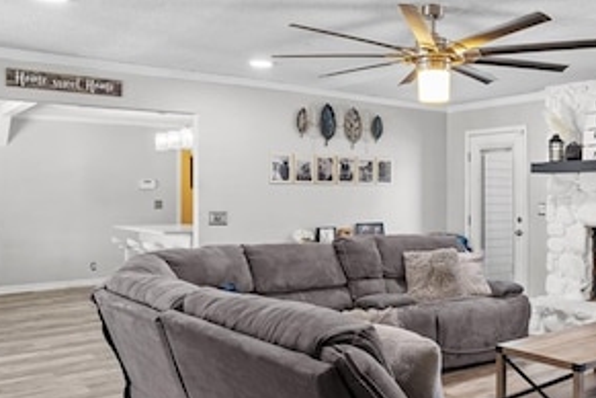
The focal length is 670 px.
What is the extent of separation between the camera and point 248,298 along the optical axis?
90.2 inches

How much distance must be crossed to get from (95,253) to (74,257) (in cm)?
26

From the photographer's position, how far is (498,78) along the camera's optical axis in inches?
228

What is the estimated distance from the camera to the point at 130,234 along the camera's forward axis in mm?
9632

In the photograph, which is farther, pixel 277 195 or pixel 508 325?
pixel 277 195

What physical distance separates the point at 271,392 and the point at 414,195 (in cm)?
570

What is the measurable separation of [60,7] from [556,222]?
438 centimetres

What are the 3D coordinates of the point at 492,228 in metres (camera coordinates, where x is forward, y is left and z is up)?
(7.19, -2.18, -0.33)

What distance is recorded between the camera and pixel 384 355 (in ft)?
6.22

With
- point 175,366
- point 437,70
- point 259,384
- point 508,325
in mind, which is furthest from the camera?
point 508,325

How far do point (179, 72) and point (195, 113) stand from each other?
367 mm

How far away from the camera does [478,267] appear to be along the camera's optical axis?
17.9ft

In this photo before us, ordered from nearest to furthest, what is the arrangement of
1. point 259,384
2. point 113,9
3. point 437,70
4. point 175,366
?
1. point 259,384
2. point 175,366
3. point 437,70
4. point 113,9

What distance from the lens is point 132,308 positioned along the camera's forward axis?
287 cm

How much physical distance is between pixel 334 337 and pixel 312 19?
2.77 m

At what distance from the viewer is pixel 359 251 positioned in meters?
5.58

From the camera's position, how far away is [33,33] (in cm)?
486

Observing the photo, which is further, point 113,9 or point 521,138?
point 521,138

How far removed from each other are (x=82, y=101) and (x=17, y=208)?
4346 millimetres

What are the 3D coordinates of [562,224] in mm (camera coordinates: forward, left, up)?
(5943, -2488, -239)

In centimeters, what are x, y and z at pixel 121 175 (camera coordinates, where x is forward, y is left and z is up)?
(1024, 243, 32)

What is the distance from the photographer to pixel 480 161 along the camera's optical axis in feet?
23.9

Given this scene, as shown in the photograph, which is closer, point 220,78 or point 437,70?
point 437,70
